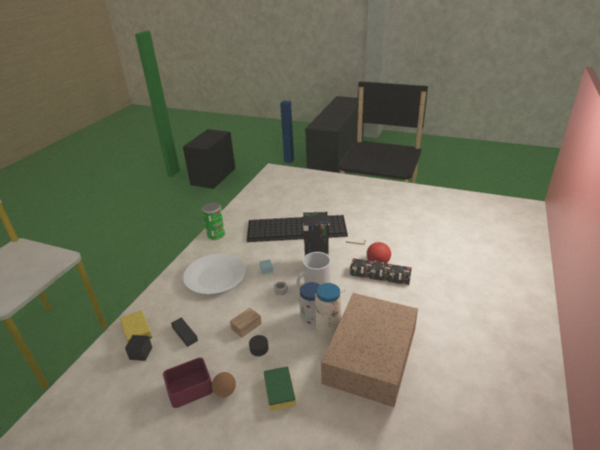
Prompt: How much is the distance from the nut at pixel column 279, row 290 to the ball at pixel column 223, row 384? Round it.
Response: 37 centimeters

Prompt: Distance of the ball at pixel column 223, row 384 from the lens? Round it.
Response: 104 centimeters

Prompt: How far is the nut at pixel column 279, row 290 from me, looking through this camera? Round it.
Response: 134 centimeters

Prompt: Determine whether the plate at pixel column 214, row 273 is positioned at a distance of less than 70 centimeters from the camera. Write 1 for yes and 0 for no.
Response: 0

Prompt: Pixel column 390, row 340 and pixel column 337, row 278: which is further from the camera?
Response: Pixel column 337, row 278

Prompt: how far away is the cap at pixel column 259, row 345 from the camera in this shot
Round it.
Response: 116 centimeters

